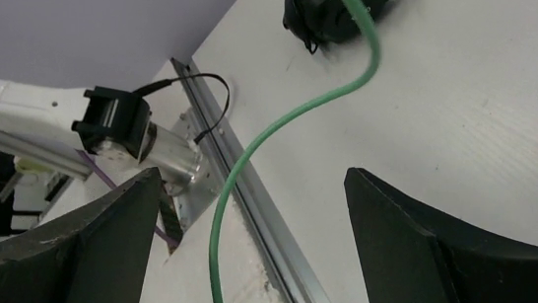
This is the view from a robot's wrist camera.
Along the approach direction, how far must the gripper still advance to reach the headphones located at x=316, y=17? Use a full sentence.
The forward distance from the fingertips along the approach axis to the headphones located at x=316, y=17 is 275 mm.
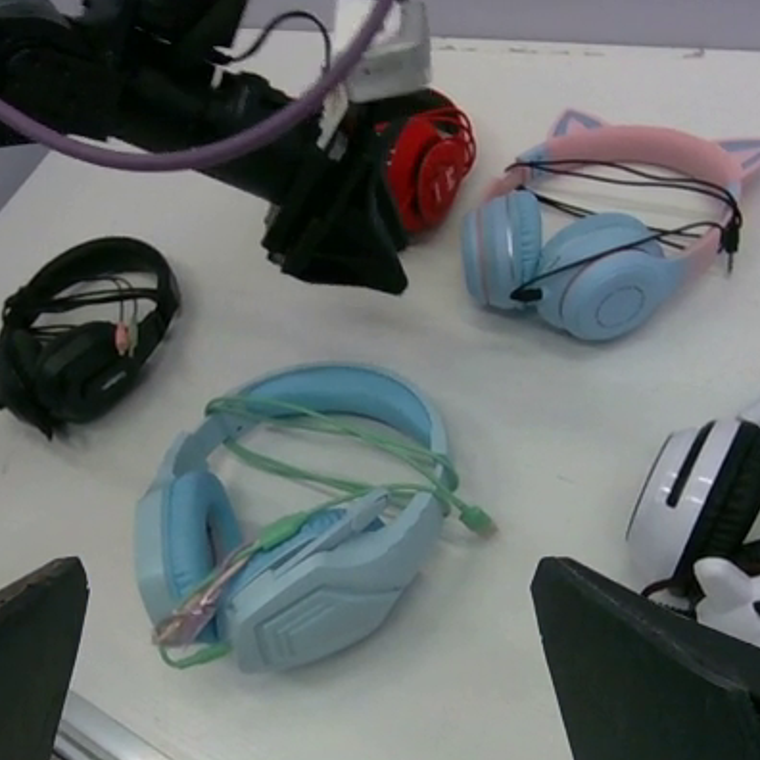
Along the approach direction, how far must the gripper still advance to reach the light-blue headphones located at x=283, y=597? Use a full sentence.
The forward distance from the fingertips along the approach axis to the light-blue headphones located at x=283, y=597 is 131 mm.
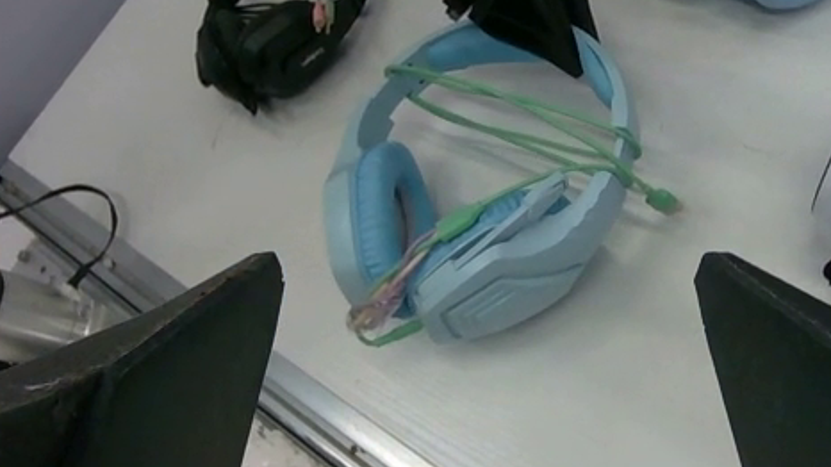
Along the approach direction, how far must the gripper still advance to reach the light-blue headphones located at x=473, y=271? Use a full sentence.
The forward distance from the fingertips along the approach axis to the light-blue headphones located at x=473, y=271 is 128 mm.
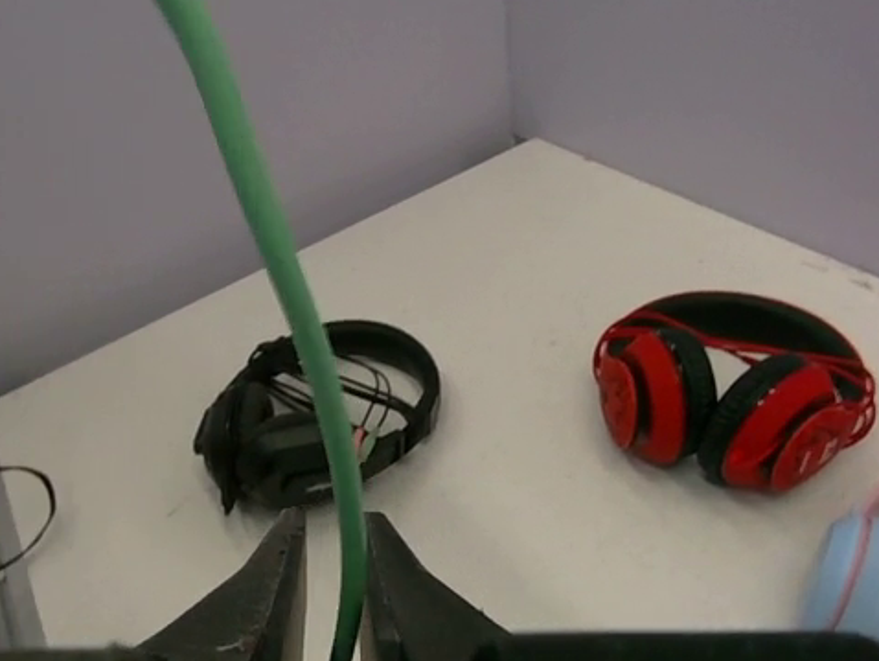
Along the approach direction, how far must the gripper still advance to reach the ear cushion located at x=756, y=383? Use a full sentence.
The forward distance from the fingertips along the approach axis to the ear cushion located at x=756, y=383 is 209 mm.
